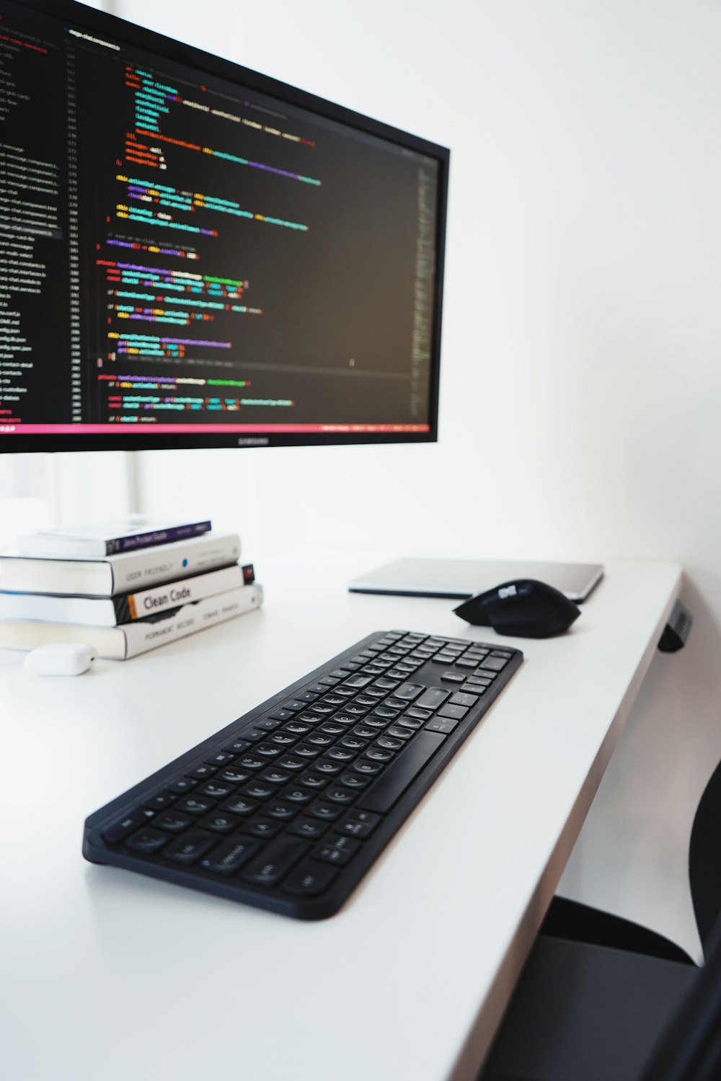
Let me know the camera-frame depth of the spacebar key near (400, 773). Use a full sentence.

The camera is separated from the spacebar key near (400, 773) by 28.5 inches.

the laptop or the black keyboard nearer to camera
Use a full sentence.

Between the laptop and the black keyboard, the one closer to the camera is the black keyboard.

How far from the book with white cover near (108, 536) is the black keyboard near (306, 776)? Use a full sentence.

The black keyboard near (306, 776) and the book with white cover near (108, 536) sit about 14.9 inches from each other.

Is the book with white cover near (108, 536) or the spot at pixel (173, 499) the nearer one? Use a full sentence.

Of the book with white cover near (108, 536) and the spot at pixel (173, 499), the camera is closer to the book with white cover near (108, 536).

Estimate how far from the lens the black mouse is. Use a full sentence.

In camera coordinates, the black mouse has a depth of 40.7 inches.

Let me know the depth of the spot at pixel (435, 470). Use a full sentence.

The photo places the spot at pixel (435, 470) at a depth of 61.7 inches.

